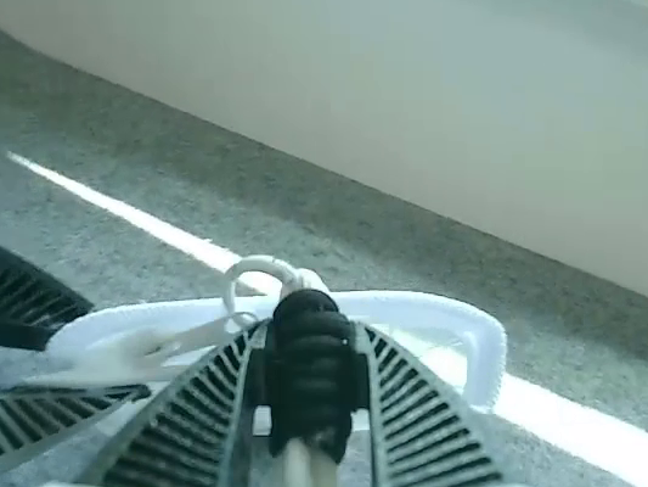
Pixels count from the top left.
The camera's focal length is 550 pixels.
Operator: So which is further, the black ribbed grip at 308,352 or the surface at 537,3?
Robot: the surface at 537,3
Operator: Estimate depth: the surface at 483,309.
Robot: 17.7 inches
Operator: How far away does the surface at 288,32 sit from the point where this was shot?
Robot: 20.7 inches
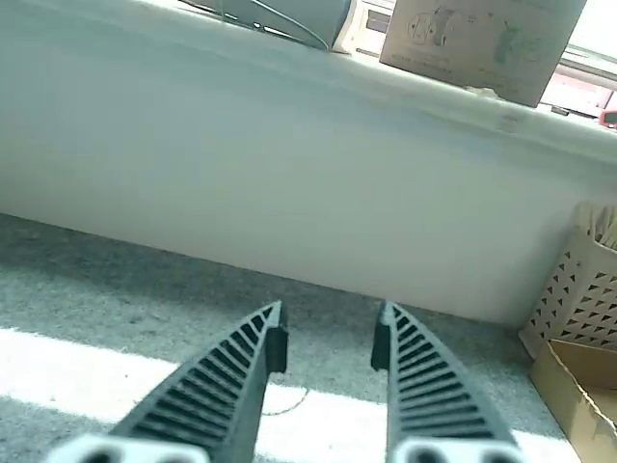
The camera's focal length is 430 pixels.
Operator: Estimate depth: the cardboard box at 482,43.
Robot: 18.8 inches
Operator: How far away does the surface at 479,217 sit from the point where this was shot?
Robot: 20.0 inches
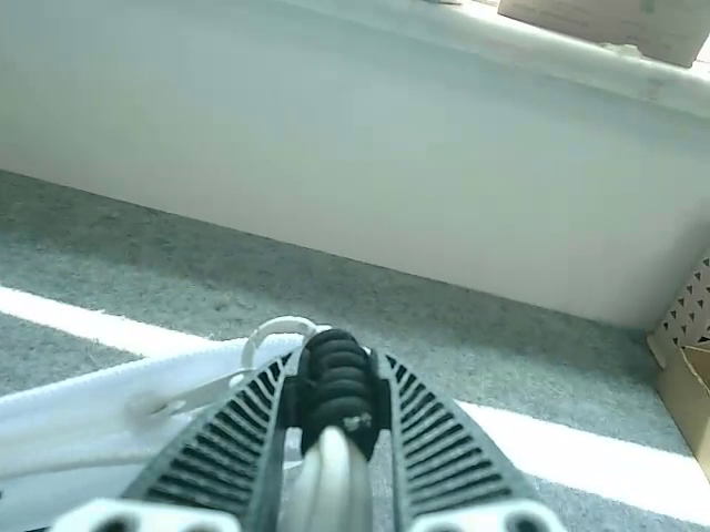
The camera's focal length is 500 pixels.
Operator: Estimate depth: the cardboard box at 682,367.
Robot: 17.6 inches
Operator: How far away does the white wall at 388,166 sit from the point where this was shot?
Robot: 19.7 inches
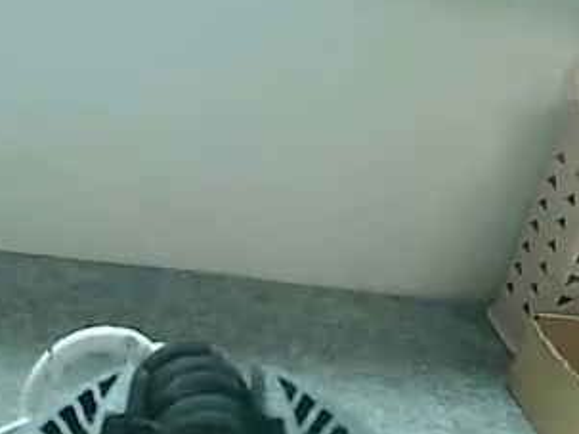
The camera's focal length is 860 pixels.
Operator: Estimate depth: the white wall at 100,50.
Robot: 18.7 inches
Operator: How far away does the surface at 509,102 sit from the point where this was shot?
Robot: 21.4 inches
